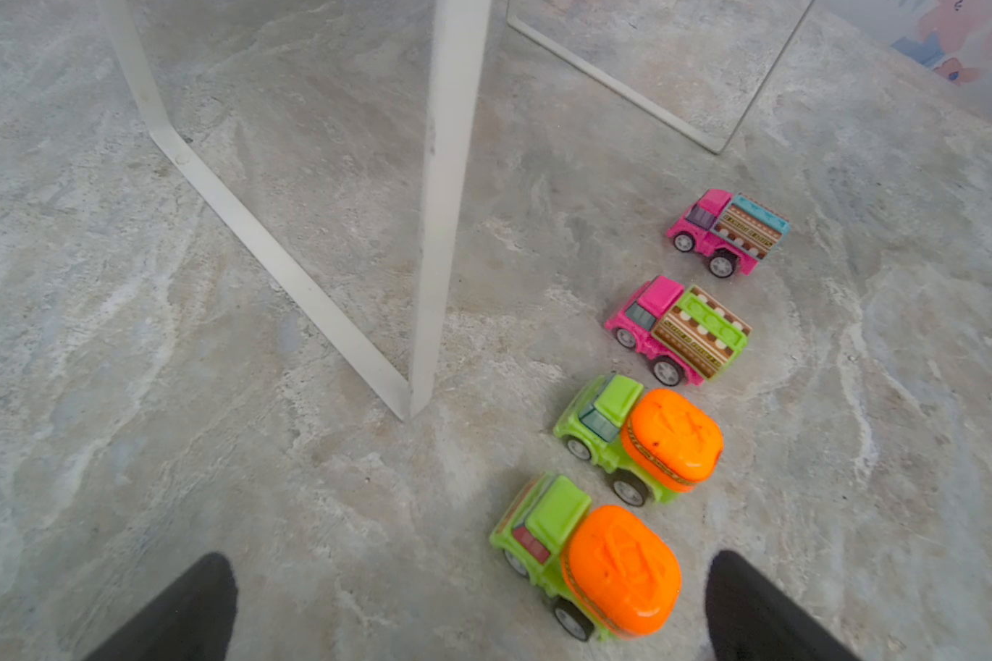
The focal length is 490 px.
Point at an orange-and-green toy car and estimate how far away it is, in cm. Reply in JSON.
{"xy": [600, 563], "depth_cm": 13.3}
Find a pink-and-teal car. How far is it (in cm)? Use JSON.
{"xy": [730, 228], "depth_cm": 25.0}
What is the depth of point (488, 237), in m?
0.25
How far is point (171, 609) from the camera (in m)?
0.08
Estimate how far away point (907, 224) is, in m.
0.33
